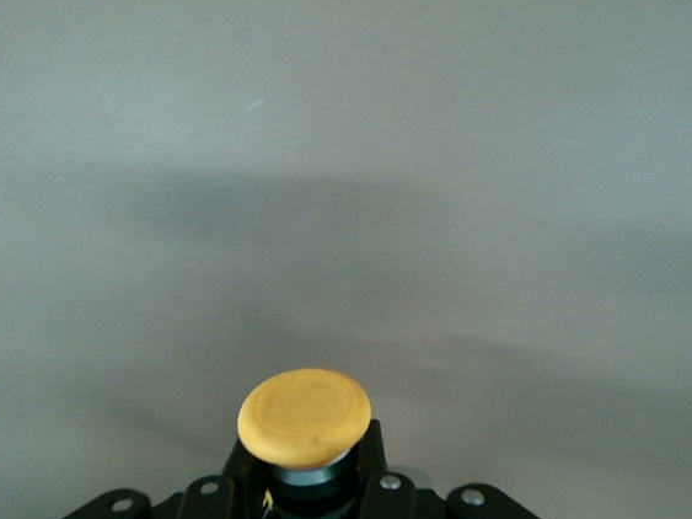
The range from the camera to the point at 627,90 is 20.3 centimetres.
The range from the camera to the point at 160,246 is 25.8 centimetres.
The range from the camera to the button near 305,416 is 14.0 centimetres.
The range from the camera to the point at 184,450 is 27.2 centimetres.
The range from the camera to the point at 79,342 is 27.9 centimetres.
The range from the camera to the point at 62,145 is 26.2 centimetres.
